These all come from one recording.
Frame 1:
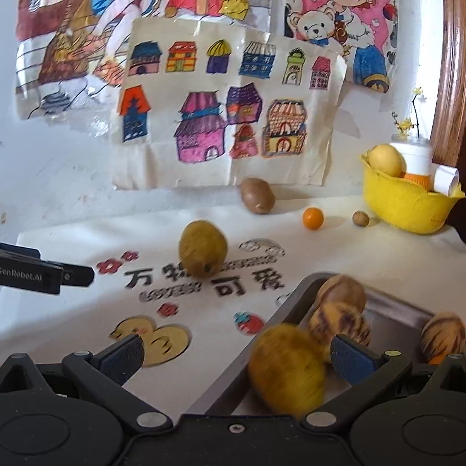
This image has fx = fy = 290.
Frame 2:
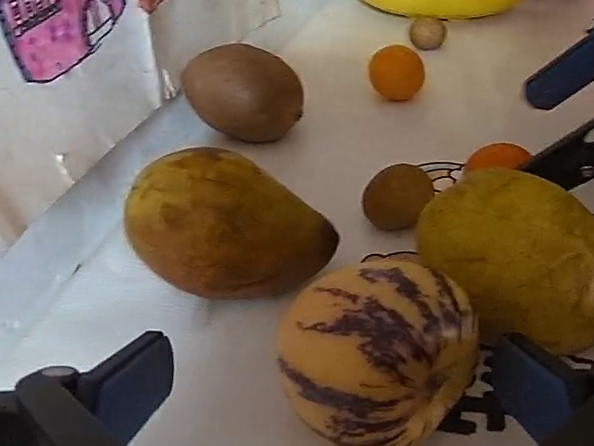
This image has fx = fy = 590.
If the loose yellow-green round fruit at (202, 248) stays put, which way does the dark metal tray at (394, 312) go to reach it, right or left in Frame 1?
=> left
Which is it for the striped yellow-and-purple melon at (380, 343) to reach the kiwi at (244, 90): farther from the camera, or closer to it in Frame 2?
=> farther
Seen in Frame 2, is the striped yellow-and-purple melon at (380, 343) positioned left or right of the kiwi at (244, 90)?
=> right
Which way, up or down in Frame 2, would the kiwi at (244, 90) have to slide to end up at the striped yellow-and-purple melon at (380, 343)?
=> down
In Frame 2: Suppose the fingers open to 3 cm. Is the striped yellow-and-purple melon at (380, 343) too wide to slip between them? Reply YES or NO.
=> YES
